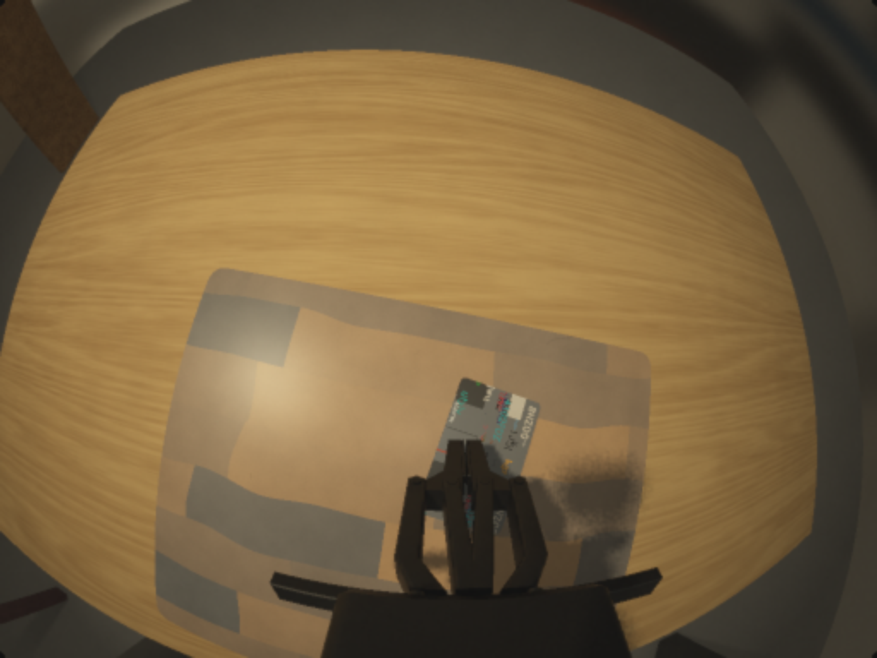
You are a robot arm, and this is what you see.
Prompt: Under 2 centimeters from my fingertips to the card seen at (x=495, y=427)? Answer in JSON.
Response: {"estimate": false}

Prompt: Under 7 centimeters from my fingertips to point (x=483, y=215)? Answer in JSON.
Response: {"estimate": false}

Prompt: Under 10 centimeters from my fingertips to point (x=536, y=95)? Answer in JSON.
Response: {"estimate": false}

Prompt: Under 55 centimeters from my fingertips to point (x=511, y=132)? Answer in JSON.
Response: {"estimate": true}

